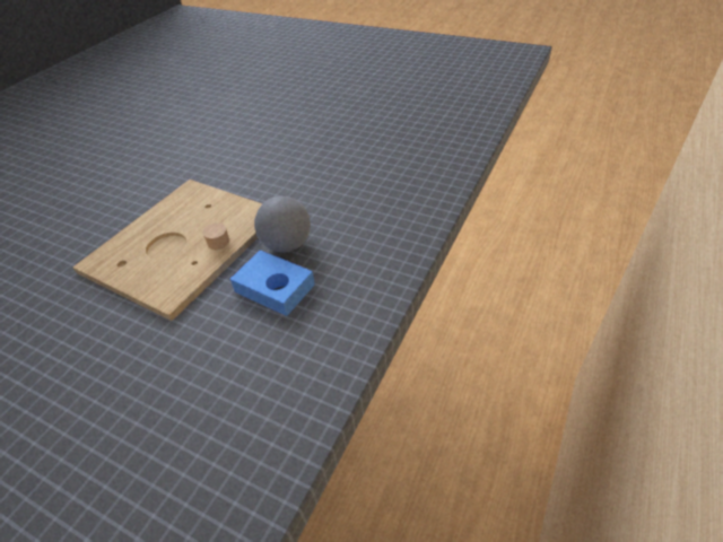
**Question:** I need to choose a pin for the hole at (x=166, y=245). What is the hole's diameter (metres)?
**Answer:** 0.043 metres

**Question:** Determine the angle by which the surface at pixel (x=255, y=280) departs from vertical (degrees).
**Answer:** 90°

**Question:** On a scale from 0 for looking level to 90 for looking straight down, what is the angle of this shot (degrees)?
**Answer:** 45°

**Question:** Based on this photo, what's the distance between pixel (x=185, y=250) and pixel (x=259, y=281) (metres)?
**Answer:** 0.107 metres

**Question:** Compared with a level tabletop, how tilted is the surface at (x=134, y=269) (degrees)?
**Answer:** 0°

